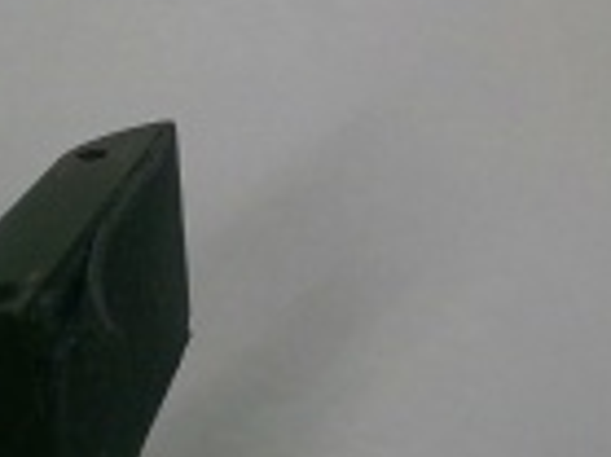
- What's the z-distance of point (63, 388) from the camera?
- It's roughly 0.072 m from the lens.
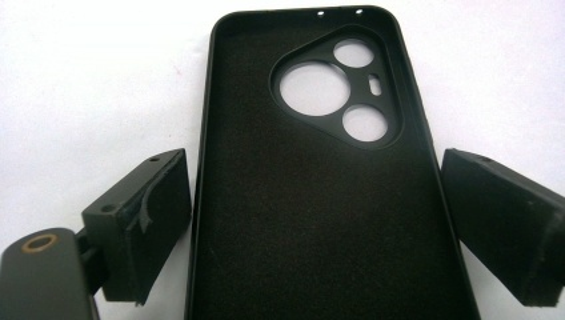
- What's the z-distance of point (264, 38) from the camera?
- It's roughly 0.116 m from the lens.
